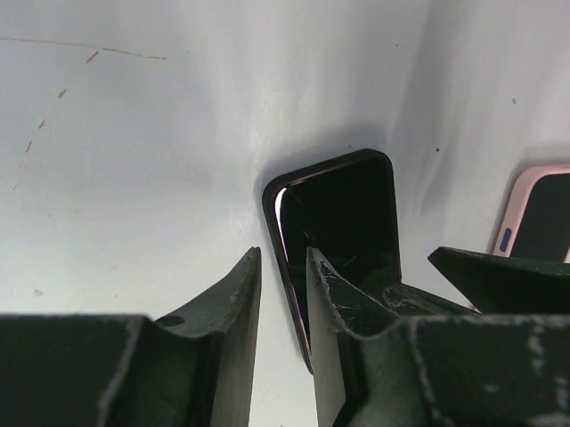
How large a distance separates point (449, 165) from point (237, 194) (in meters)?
0.14

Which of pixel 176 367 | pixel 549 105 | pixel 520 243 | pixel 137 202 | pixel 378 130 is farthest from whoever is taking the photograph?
pixel 520 243

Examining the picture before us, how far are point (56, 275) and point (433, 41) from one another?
0.746ft

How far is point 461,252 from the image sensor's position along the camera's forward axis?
205mm

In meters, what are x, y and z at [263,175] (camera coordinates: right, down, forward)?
(-0.013, -0.021, 0.184)

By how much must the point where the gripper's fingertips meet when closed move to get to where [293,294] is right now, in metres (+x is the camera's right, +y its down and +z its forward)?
(0.005, 0.029, 0.059)

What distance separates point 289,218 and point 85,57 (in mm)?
116

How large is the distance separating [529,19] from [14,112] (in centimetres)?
26.4

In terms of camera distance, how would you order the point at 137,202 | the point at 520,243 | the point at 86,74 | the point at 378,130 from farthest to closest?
the point at 520,243 > the point at 378,130 > the point at 137,202 > the point at 86,74

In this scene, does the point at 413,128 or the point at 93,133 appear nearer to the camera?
the point at 93,133

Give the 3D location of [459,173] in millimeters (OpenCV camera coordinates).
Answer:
(111, -28, 225)

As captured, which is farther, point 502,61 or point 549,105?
point 549,105

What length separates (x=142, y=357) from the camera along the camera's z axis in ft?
0.12

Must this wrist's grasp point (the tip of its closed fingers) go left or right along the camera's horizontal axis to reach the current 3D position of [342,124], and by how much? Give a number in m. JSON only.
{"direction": "right", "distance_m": 0.031}

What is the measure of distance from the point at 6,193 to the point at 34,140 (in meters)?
0.03

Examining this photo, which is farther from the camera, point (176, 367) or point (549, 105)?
point (549, 105)

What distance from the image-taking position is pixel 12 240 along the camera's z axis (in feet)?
0.52

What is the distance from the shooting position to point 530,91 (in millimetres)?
217

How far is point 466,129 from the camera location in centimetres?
21.3

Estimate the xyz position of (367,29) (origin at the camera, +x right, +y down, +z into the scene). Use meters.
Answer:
(0.039, -0.092, 0.171)

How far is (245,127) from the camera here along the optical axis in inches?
6.74

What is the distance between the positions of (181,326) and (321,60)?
5.72 inches

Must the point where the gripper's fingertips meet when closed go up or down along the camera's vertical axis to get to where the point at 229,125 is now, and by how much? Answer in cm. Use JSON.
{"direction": "up", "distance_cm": 6.2}

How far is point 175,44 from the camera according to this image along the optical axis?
14.8cm

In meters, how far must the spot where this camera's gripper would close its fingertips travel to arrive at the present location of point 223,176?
0.06

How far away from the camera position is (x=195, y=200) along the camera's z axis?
0.582 feet

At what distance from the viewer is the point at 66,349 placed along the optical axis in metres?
0.03
